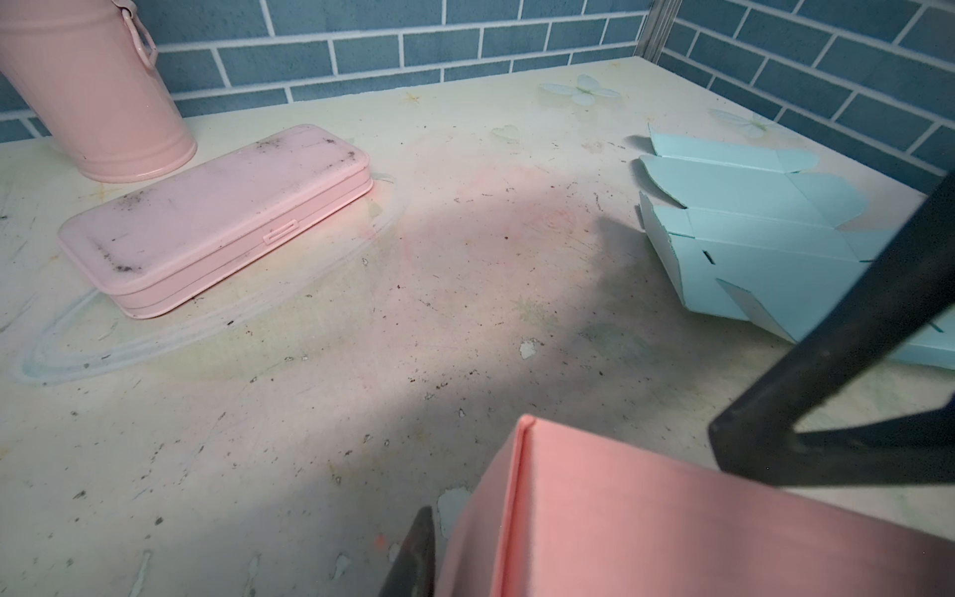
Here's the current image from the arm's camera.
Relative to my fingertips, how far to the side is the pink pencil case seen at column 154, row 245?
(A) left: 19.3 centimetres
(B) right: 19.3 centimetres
A
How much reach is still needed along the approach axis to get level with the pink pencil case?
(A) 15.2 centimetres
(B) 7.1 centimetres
A
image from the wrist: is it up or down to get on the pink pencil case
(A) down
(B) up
B
